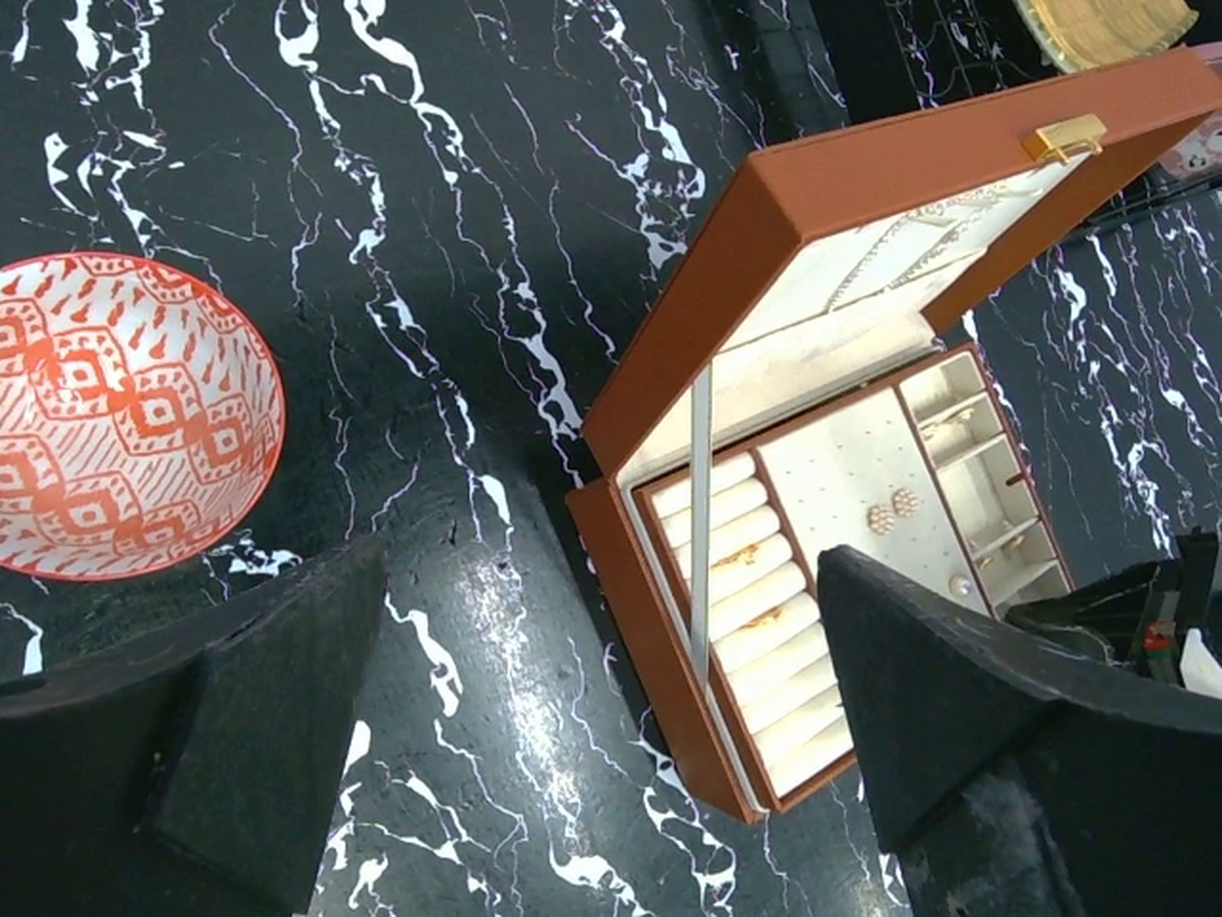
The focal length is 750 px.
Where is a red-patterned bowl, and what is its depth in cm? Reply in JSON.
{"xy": [142, 396], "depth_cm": 30.5}
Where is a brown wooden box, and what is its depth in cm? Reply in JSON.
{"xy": [821, 281], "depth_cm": 29.1}
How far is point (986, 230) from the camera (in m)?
0.344
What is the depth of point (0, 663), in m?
0.282
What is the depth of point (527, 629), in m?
0.369
